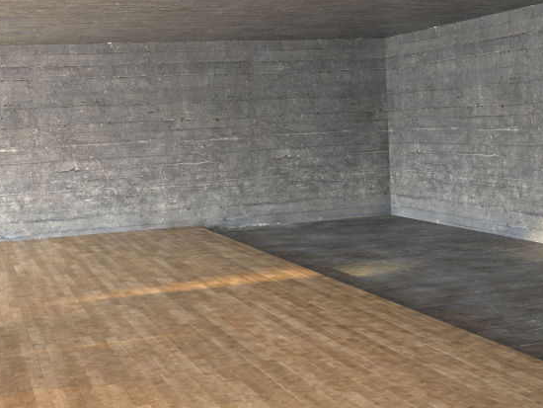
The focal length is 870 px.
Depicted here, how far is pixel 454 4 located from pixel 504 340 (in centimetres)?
447

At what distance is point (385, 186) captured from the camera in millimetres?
12951

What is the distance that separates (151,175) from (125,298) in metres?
4.75

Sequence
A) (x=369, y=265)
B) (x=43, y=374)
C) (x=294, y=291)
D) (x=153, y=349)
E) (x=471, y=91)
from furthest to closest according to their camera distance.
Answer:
(x=471, y=91) → (x=369, y=265) → (x=294, y=291) → (x=153, y=349) → (x=43, y=374)

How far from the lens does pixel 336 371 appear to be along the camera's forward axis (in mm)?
4900

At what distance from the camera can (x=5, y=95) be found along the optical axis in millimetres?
11008

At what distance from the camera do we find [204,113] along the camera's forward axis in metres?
11.9

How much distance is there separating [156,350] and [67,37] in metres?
5.93

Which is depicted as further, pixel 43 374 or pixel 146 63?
pixel 146 63

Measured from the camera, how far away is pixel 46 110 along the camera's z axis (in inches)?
441

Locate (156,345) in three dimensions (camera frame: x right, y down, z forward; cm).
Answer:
(-74, 91, 562)

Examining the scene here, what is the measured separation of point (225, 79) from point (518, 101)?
405cm

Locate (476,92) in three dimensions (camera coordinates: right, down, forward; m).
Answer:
(2.49, -1.36, 10.67)

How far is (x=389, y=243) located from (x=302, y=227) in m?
2.01

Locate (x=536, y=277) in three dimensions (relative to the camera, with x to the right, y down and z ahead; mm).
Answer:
(2330, 639, 7798)

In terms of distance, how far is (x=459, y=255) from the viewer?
912cm

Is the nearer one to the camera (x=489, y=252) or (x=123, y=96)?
(x=489, y=252)

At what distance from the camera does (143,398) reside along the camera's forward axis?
4.55m

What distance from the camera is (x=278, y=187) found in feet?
40.6

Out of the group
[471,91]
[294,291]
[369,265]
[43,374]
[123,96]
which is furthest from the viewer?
[123,96]

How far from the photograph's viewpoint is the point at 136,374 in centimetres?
498

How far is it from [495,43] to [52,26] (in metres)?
5.05

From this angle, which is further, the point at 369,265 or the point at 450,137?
the point at 450,137
